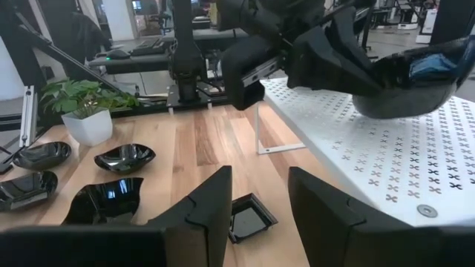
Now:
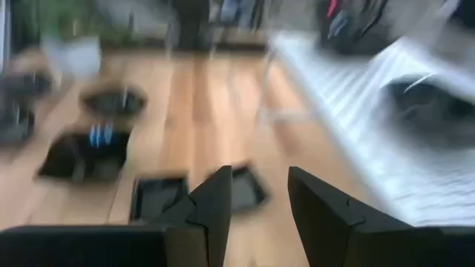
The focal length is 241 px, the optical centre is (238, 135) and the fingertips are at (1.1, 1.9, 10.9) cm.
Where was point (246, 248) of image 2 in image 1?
out of view
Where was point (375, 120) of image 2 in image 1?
[353, 135]
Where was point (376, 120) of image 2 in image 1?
[354, 134]
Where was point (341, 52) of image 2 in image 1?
[310, 89]
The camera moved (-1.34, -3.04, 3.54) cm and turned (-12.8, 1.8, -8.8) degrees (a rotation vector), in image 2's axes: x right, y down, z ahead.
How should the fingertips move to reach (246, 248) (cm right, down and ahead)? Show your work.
In image 1: out of view, so can't triangulate
Depth by eye ≈ 24.6 cm
Right of the camera ≈ 0.7 cm
Down from the camera ≈ 11.7 cm
Offset = (right, down, depth) - fingertips = (0.7, 11.7, 24.6) - (1.1, 1.9, 10.9) = (-0.4, 9.8, 13.7) cm
Would the fingertips close on that exact spot? no
